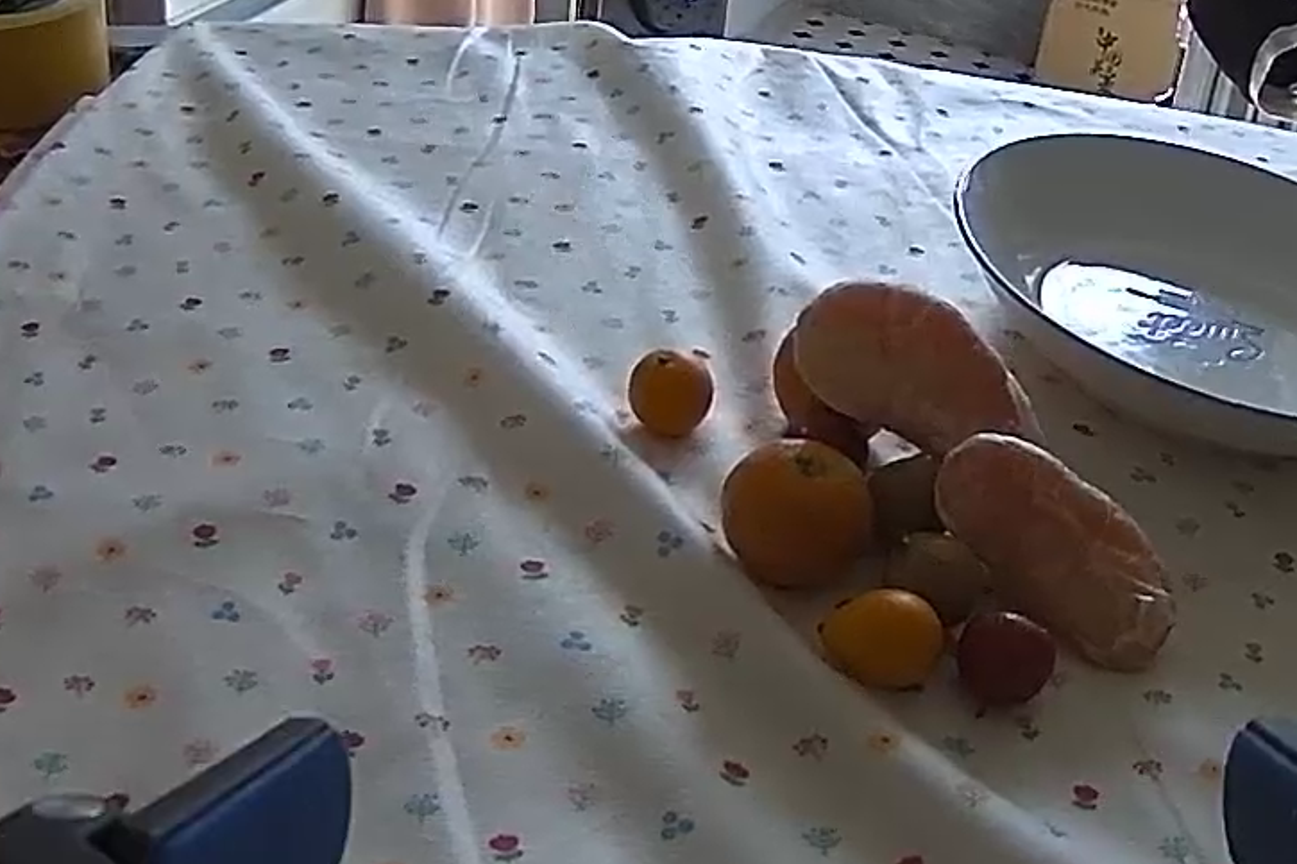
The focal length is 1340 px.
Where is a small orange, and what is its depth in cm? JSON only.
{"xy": [791, 507], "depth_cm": 33.4}
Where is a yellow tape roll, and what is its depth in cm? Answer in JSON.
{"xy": [25, 47], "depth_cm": 49.2}
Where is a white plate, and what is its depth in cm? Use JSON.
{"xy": [1229, 306], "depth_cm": 50.3}
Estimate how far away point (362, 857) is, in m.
0.258
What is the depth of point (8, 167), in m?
0.477
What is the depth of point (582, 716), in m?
0.300
